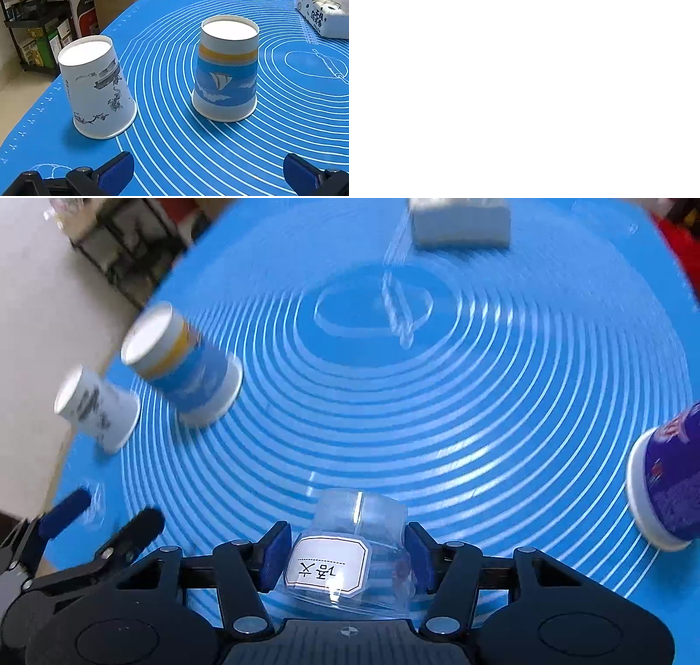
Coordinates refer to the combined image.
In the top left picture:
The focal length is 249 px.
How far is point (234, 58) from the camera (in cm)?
19.5
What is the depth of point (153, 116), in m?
0.234
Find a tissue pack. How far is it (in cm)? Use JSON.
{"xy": [331, 15], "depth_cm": 34.3}
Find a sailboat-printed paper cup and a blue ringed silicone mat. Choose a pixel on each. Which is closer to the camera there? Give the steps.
Sailboat-printed paper cup: at (226, 68), depth: about 20.0 cm
Blue ringed silicone mat: at (310, 92), depth: about 26.7 cm
Depths: 20.0 < 26.7
Closer to the camera: sailboat-printed paper cup
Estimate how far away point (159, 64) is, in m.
0.301
